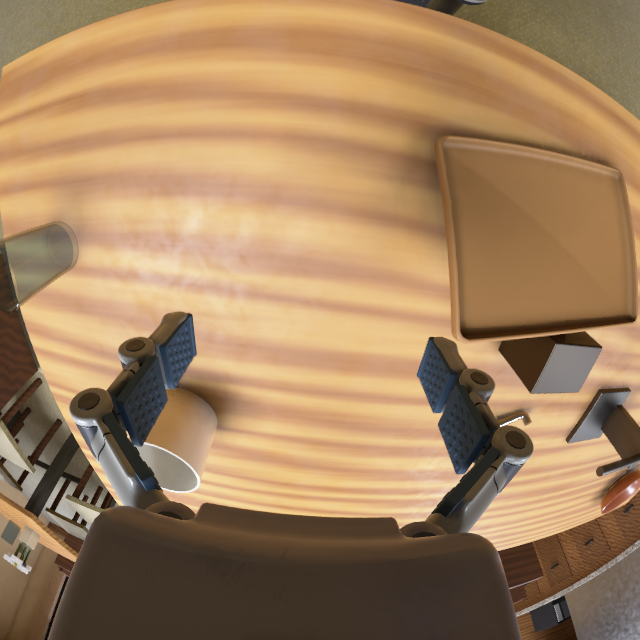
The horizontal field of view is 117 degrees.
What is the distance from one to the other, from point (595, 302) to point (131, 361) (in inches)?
14.25

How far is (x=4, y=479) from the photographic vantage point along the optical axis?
54.16 inches

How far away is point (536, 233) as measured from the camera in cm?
22.0

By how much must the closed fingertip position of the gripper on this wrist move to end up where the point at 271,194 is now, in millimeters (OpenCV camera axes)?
(-36, -118, 109)

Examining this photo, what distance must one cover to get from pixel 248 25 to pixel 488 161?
0.236 meters

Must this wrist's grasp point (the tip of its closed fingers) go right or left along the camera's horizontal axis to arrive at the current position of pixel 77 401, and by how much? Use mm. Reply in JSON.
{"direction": "left", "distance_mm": 70}

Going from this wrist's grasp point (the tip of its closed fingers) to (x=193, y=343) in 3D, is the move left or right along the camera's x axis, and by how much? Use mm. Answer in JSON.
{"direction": "left", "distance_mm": 53}

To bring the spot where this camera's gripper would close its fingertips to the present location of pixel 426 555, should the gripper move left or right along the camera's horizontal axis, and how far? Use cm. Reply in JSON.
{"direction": "right", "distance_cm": 2.2}

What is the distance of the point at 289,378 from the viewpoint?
0.340 metres

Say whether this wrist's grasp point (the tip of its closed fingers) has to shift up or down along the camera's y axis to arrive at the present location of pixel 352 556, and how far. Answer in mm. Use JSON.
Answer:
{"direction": "down", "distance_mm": 26}

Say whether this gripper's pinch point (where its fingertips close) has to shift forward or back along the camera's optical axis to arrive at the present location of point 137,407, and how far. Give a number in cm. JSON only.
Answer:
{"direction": "back", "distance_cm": 5.2}

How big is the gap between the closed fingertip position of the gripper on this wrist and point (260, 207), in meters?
0.164

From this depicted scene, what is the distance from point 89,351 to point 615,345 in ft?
2.455

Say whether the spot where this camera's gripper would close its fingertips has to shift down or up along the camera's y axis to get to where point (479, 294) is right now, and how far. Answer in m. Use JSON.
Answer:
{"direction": "up", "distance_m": 0.032}

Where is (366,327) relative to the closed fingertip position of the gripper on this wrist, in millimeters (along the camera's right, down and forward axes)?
(51, -4, 169)

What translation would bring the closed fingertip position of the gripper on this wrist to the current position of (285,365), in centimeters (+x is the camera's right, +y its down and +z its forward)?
(-3.2, 3.8, 19.2)

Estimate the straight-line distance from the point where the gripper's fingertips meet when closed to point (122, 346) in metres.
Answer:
0.079

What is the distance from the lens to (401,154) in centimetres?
23.0

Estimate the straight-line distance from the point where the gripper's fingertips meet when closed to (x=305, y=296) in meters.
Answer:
0.157

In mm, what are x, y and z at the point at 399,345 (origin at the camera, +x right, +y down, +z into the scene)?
(83, 27, 318)
